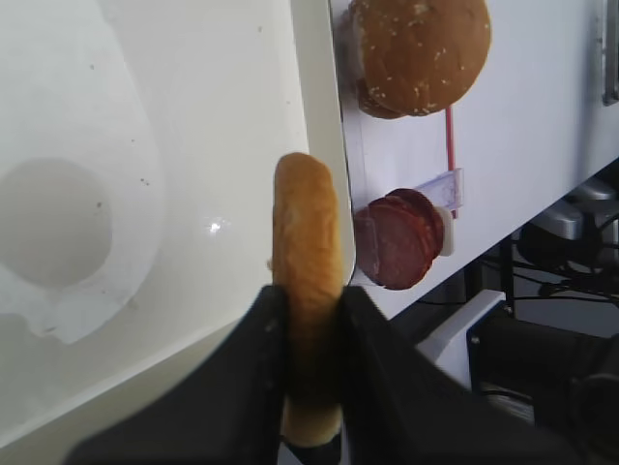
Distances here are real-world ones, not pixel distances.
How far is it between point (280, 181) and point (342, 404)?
0.184 feet

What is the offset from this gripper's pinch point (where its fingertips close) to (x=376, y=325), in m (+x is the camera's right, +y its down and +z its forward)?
(0.012, -0.005, -0.028)

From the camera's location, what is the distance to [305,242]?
0.362ft

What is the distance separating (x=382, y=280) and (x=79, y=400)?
196 millimetres

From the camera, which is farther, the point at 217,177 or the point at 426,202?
the point at 426,202

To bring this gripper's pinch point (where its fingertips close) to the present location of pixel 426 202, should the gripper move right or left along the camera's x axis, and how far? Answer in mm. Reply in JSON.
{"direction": "right", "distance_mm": 81}

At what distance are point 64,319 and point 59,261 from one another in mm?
27

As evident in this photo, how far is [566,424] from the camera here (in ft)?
1.269

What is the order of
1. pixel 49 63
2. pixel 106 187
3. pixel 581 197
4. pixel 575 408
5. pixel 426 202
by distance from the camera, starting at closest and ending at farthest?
pixel 49 63
pixel 106 187
pixel 426 202
pixel 575 408
pixel 581 197

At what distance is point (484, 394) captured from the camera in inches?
17.98

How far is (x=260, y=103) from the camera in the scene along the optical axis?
0.933 feet

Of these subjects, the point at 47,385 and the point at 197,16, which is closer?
the point at 47,385

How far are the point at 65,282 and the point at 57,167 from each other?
51 millimetres

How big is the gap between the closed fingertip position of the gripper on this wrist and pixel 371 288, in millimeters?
267

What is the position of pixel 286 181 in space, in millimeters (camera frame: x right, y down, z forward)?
(-6, -7, 121)

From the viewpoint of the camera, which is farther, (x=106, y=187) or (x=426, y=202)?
(x=426, y=202)

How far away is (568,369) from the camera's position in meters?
0.394

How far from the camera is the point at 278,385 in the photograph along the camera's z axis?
9.4 cm

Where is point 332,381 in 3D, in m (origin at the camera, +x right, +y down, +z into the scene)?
(0.005, 0.040, 0.112)

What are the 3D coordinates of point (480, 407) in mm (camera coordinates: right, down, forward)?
(23, 27, 66)

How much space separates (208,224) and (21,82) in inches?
4.33

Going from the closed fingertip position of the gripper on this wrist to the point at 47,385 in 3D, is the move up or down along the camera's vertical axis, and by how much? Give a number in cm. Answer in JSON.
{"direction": "down", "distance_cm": 5.0}

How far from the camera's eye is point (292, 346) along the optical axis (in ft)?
0.355

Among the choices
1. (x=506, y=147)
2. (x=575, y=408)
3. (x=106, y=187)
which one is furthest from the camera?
(x=506, y=147)

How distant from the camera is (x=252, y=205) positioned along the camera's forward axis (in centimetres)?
28.7

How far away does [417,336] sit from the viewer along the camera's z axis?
45.4cm
